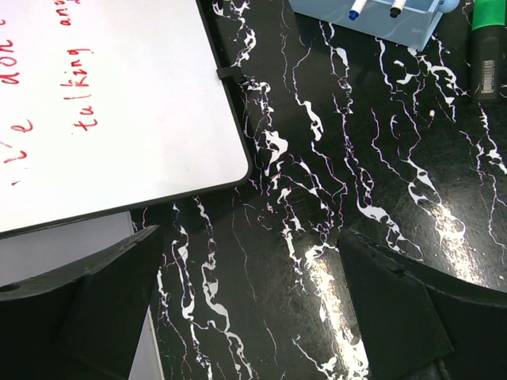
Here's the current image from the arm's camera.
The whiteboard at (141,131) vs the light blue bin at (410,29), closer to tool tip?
The whiteboard.
